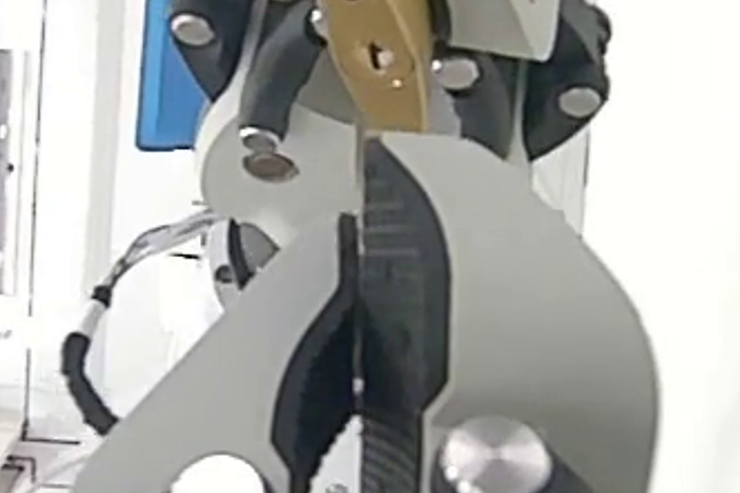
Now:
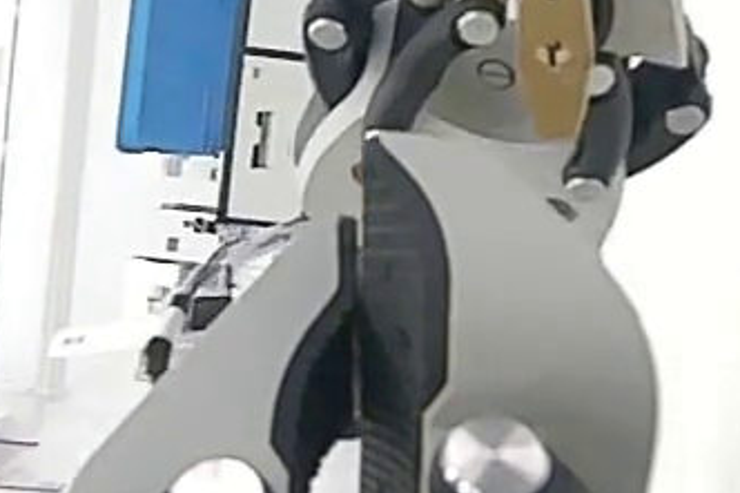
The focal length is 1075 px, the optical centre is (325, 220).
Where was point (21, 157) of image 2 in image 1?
[53, 158]
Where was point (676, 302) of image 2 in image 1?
[675, 281]
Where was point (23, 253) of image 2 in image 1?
[58, 254]
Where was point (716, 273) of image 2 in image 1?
[712, 250]
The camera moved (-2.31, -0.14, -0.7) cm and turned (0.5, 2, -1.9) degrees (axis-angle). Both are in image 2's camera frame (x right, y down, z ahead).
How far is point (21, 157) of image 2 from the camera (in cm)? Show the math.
In image 1: (53, 158)
Lens distortion: small
Corrected for the turn = (53, 158) rotated by (-0.5, -2, 1.9) degrees = (15, 157)
Disparity in x = 15 - 21 = -6 px, too small to triangulate
Depth by eye ≈ 624.5 cm
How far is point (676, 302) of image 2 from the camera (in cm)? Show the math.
In image 1: (675, 281)
Lens distortion: small
Corrected for the turn = (675, 281) rotated by (-0.5, -2, 1.9) degrees = (632, 301)
Disparity in x = 632 - 676 = -44 px
Pixels from centre = 632 - 325 = 307 px
Depth = (focal length · move right - pixels from centre · move ahead) / disparity = (1075 · (-2.31) - 307 · (-0.7)) / (-44) = (-2483.25 - (-214.9)) / (-44) = -2268.35 / (-44) = 51.6 cm
